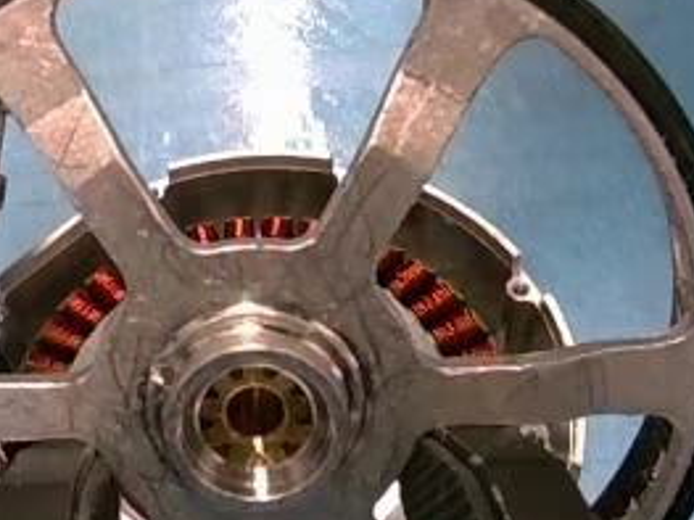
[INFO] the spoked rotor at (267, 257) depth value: 9 cm
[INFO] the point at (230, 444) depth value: 9 cm
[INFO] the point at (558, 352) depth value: 10 cm
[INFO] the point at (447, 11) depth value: 9 cm
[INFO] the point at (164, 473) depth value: 9 cm
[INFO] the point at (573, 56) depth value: 9 cm
